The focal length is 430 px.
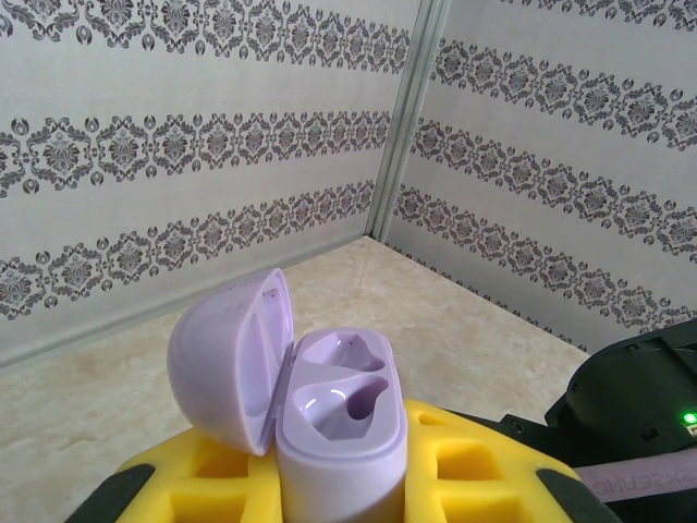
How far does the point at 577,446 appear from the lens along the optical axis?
18.7cm

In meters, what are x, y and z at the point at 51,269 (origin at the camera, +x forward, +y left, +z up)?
(0.449, 0.306, -0.005)

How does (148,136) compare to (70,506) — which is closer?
(70,506)

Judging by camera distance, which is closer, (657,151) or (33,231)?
(33,231)

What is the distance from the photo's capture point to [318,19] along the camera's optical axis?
568mm

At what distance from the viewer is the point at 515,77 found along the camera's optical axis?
2.212ft

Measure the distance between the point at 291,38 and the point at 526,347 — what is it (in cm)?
54.3

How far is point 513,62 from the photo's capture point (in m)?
0.670

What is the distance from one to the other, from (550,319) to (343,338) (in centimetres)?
74.8

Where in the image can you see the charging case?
(339, 437)

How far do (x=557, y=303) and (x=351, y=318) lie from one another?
0.373 m

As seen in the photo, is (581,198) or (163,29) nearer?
(163,29)

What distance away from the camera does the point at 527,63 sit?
658 millimetres

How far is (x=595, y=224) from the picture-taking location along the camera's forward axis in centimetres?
66.0

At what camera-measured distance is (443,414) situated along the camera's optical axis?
0.080 meters

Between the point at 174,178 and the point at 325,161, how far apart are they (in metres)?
0.274

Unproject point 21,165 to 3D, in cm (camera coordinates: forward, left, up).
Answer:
(38.6, 29.2, 9.1)

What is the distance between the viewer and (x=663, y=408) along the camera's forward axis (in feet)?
0.499
